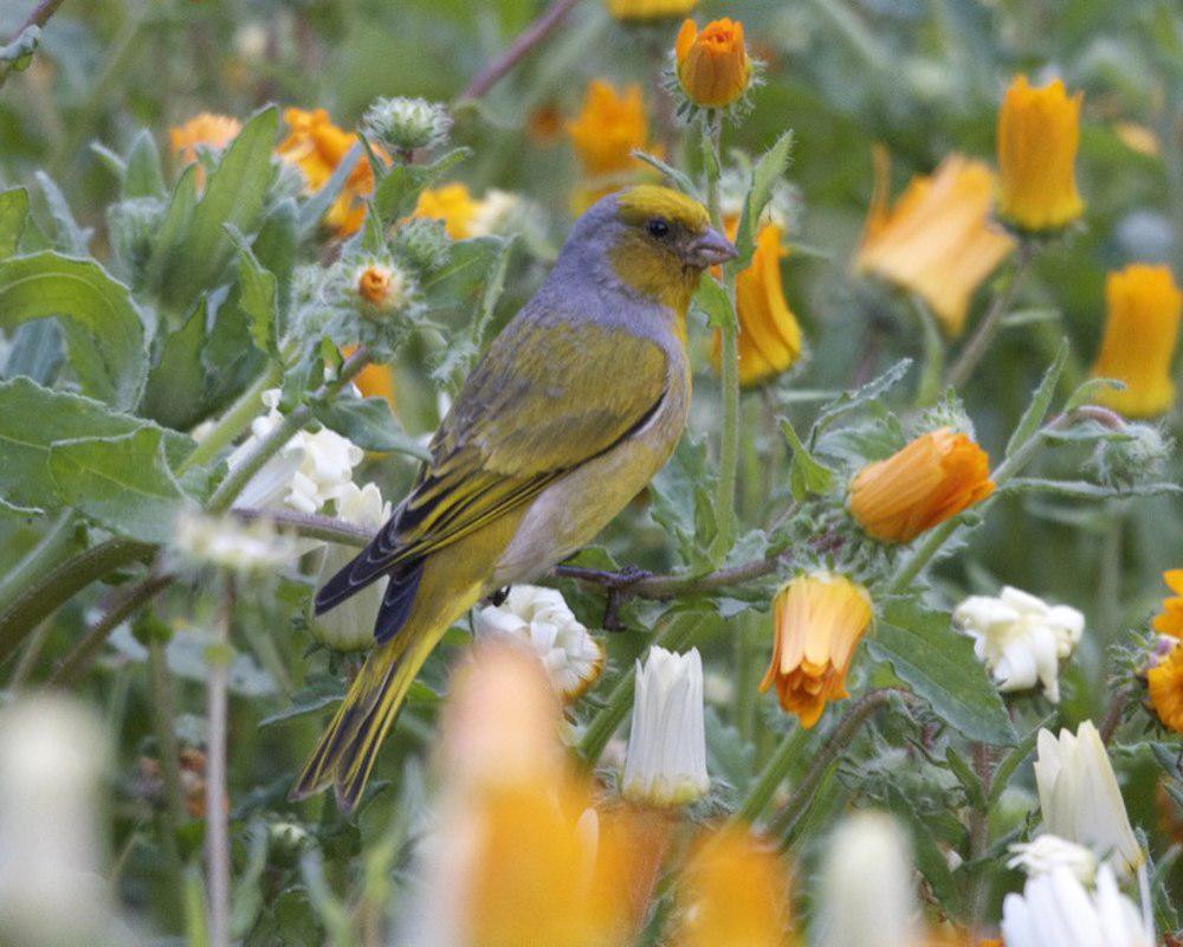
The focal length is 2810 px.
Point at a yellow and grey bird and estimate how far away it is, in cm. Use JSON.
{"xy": [529, 451], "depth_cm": 52.1}
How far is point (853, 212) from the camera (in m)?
0.74
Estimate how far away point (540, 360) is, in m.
0.54
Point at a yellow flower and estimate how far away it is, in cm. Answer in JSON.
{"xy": [935, 237], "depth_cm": 61.8}
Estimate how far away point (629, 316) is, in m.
0.57
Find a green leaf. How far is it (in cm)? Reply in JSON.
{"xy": [225, 208], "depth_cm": 48.2}
